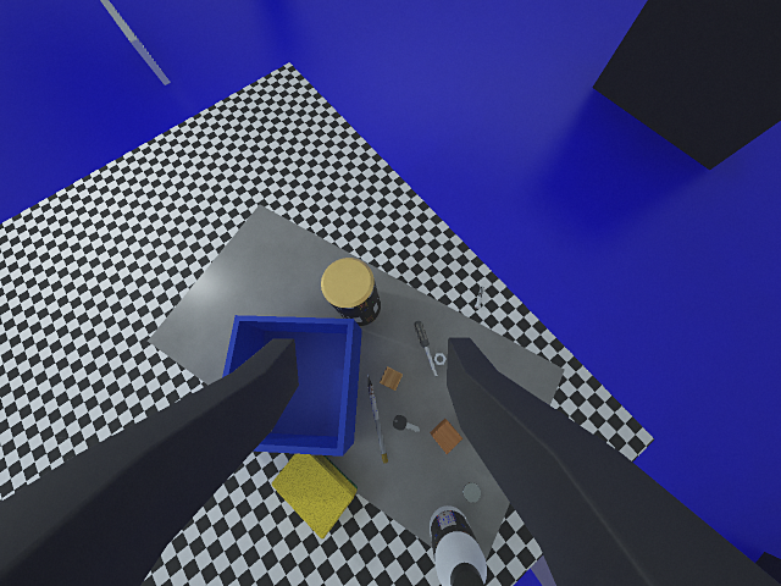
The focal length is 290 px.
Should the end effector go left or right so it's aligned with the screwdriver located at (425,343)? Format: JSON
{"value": "right"}
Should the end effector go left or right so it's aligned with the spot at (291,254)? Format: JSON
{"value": "left"}
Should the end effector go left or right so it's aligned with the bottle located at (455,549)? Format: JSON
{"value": "right"}
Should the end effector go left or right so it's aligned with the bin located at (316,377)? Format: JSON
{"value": "left"}
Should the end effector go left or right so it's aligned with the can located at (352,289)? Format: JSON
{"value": "left"}
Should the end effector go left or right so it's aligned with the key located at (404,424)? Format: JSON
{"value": "right"}
